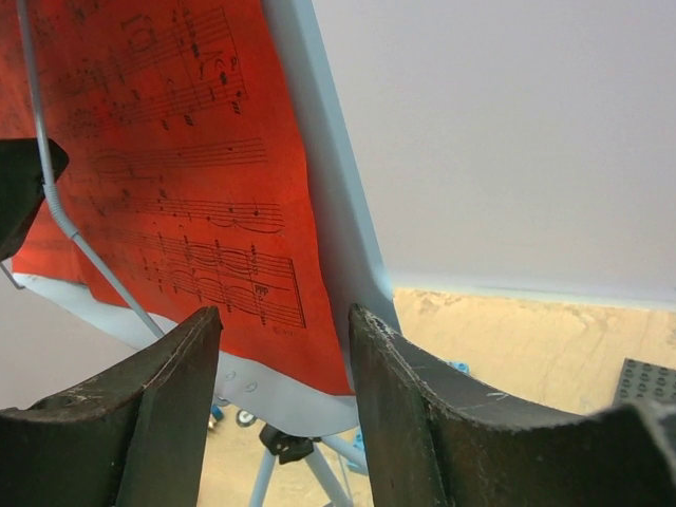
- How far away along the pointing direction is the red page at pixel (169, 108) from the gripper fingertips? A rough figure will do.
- 5 centimeters.
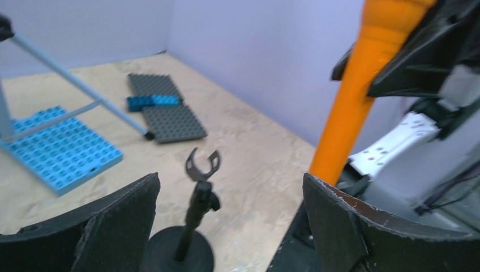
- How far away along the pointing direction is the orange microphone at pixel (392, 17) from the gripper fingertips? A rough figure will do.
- 10 centimeters.
